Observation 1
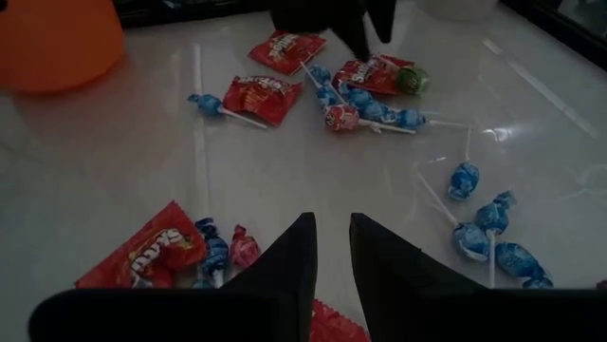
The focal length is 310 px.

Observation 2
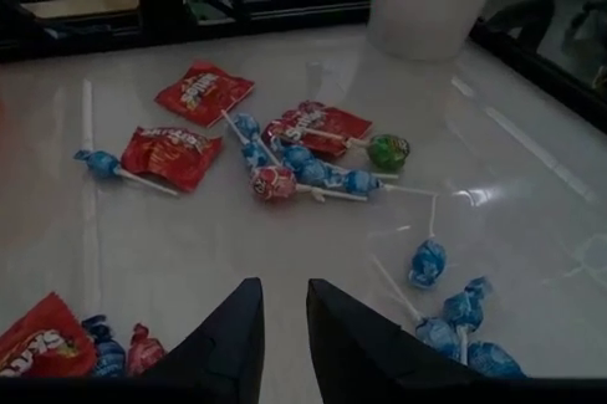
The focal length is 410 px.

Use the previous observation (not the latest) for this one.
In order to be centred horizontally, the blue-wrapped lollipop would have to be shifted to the left.
